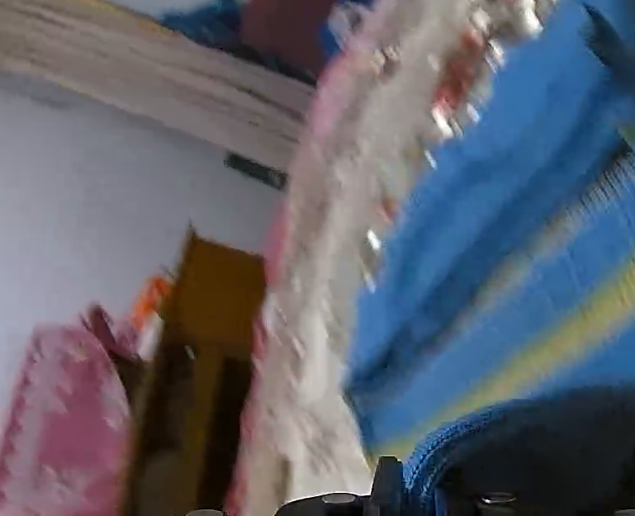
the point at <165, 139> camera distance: 9.3 feet
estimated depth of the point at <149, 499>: 4.7 feet
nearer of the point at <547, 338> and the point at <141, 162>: The point at <547, 338>
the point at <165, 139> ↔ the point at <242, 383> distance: 5.0 feet
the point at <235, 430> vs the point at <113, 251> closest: The point at <235, 430>
